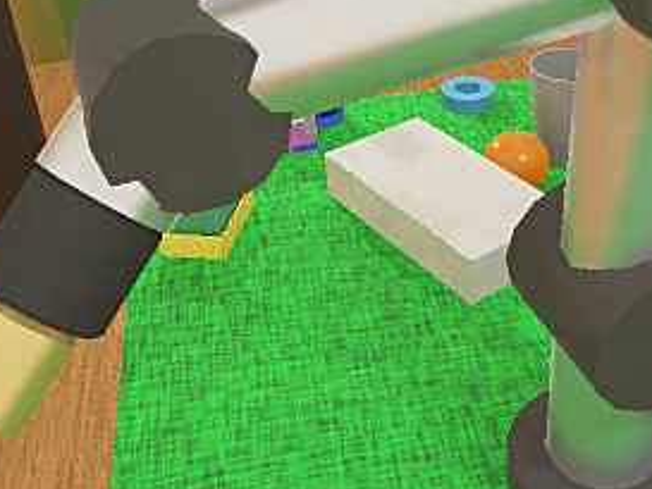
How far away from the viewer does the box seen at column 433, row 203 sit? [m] Roughly 0.847 m.
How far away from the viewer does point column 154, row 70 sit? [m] Roughly 0.432 m.
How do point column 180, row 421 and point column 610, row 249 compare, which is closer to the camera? Point column 610, row 249.
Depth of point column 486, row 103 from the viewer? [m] Roughly 1.076 m.
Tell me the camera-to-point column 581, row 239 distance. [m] Roughly 0.499 m.
